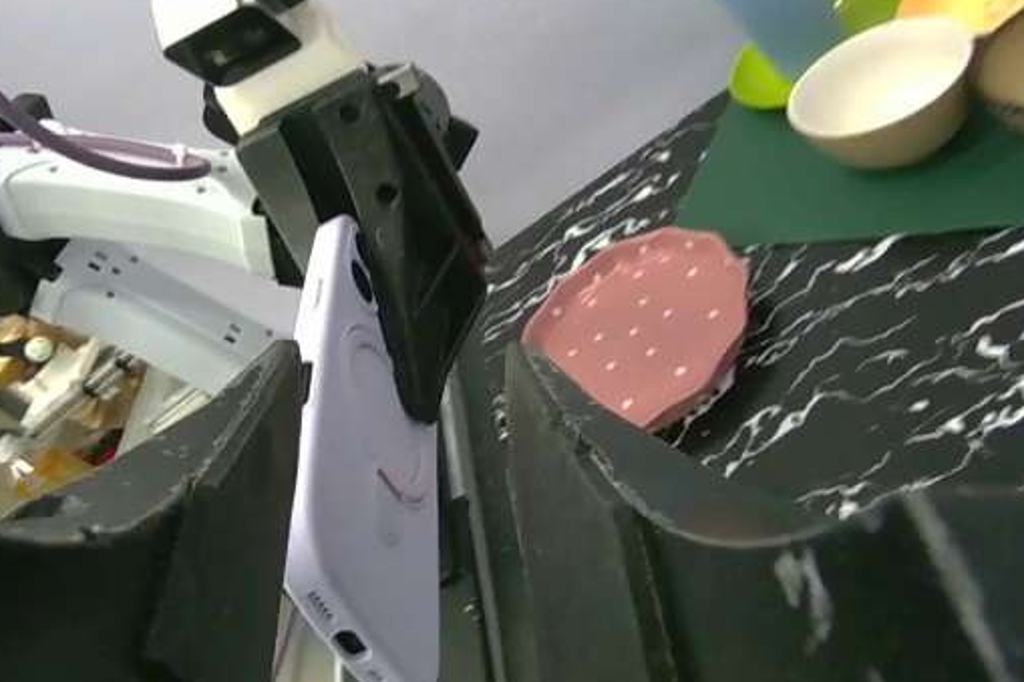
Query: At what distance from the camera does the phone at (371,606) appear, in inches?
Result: ~7.3 inches
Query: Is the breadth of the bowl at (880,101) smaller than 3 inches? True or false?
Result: False
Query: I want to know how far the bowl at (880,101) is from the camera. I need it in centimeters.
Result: ~55.7 centimeters
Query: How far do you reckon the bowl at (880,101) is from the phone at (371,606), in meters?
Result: ~0.541 meters
